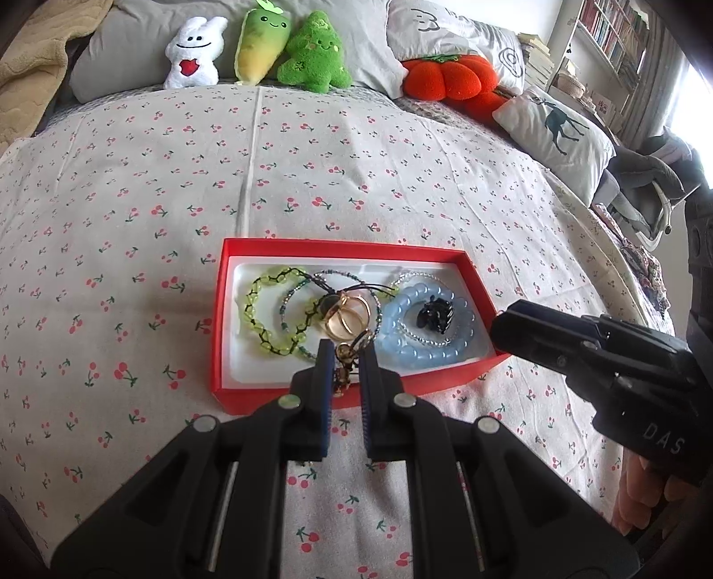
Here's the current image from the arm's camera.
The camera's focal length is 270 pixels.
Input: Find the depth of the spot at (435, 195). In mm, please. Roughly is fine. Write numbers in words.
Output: Three hundred forty-two millimetres
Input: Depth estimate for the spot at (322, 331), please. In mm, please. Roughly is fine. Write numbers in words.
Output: One hundred fifty-two millimetres
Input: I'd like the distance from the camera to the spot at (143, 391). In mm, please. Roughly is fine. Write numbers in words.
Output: One hundred twenty-three millimetres
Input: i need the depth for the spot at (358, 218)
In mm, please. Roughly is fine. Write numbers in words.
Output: Two hundred fifty-five millimetres
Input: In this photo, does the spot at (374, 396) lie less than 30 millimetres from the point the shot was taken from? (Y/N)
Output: N
